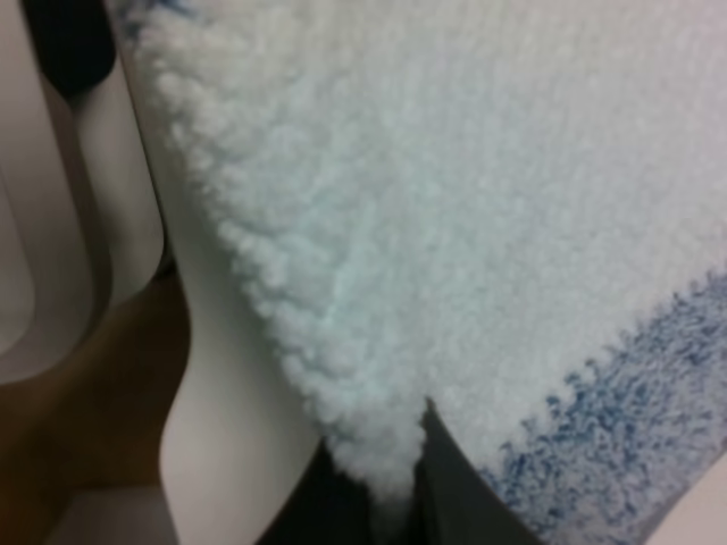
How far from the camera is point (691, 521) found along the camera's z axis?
266 mm
